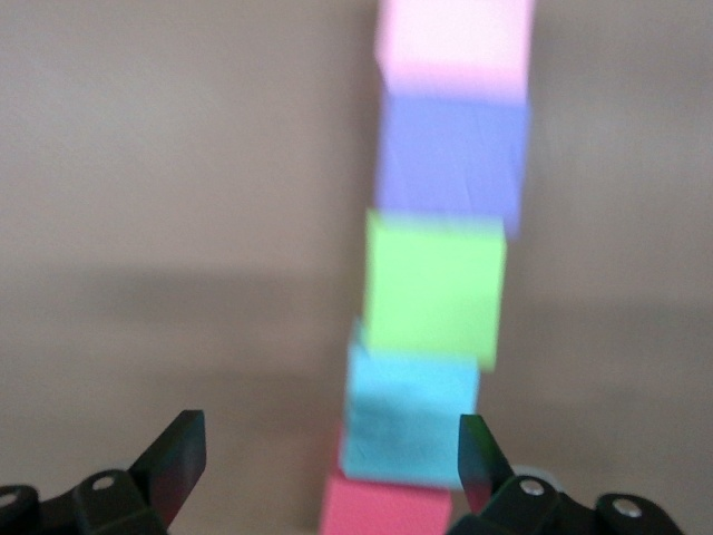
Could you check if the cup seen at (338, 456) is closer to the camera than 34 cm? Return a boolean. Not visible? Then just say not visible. not visible
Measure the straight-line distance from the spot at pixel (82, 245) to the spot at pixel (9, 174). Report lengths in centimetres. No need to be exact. 6
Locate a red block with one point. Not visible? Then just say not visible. (384, 514)
